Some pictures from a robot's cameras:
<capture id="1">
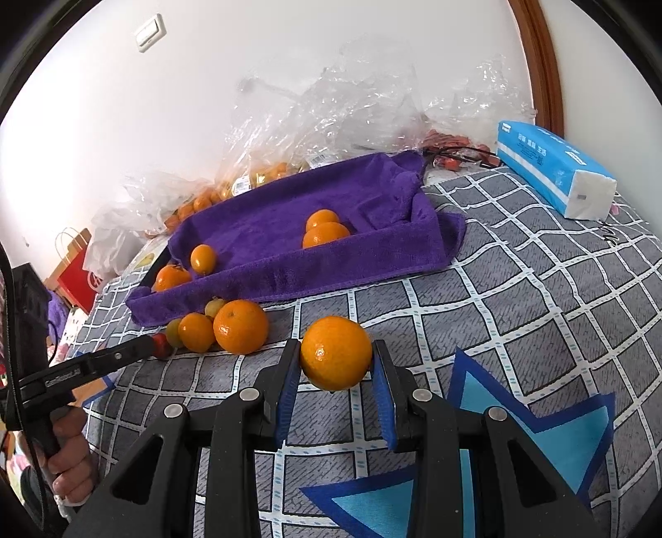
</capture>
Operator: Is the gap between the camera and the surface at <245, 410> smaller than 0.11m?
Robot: yes
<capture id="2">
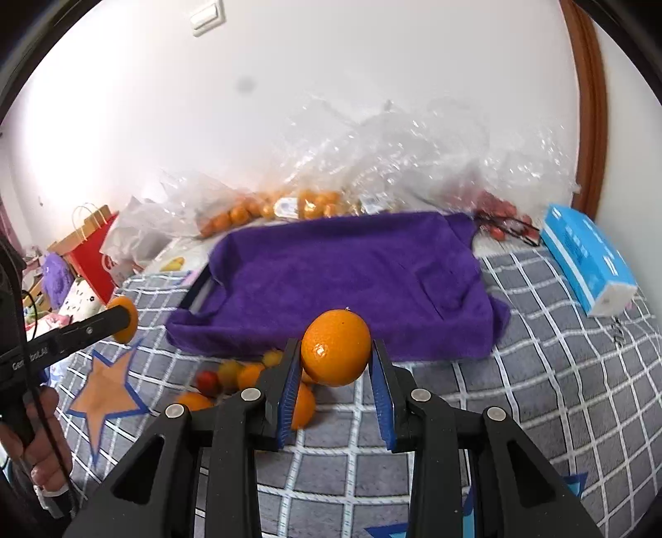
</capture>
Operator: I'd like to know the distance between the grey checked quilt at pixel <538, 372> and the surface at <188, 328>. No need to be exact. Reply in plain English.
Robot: Straight line: 0.33m.
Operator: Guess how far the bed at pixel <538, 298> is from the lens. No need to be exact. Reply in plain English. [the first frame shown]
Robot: Around 0.12m.
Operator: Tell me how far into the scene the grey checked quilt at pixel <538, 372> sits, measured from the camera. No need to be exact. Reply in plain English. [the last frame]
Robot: I'd estimate 0.15m.
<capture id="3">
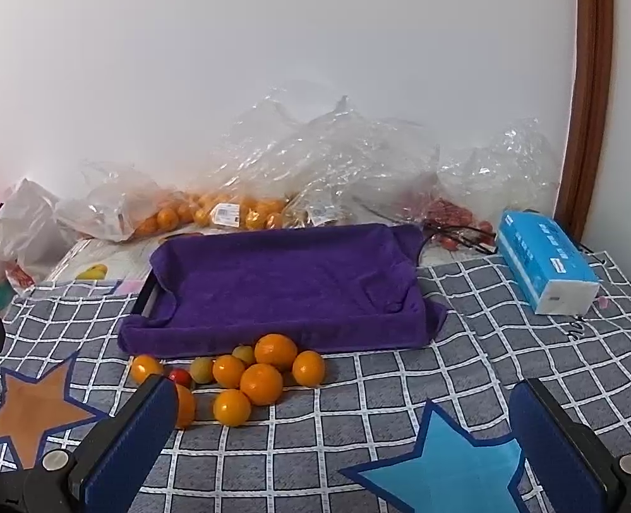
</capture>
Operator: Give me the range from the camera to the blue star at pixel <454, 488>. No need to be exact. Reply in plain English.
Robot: The depth is 0.25m.
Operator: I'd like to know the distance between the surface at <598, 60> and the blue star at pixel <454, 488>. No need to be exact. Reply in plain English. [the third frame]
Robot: I get 0.70m.
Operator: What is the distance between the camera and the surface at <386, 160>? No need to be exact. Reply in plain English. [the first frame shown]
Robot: 0.28m, roughly.
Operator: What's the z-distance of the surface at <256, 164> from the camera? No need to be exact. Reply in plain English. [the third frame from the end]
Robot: About 0.42m from the camera.
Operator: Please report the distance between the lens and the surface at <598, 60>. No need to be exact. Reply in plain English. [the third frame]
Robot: Roughly 0.49m.
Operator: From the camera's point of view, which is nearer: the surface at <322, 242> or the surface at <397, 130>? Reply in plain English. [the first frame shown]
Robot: the surface at <322, 242>
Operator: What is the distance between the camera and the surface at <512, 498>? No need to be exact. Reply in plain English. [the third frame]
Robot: About 0.23m.
